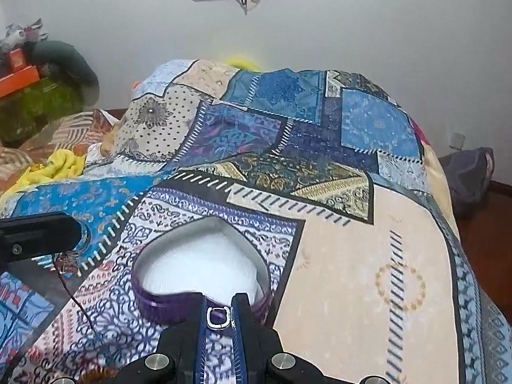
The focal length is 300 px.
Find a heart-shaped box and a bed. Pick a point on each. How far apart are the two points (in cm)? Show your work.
Heart-shaped box: at (203, 270), depth ≈ 22.7 cm
Bed: at (359, 258), depth ≈ 25.7 cm
Difference in the image plane ≈ 14.4 cm
Depth difference = 25.7 - 22.7 = 3.0 cm
Distance = sqrt(difference in the image plane^2 + depth difference^2) = sqrt(14.4^2 + 3.0^2) = 14.7 cm
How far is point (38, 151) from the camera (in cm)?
100.7
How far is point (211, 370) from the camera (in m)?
0.18
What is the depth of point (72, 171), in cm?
68.0
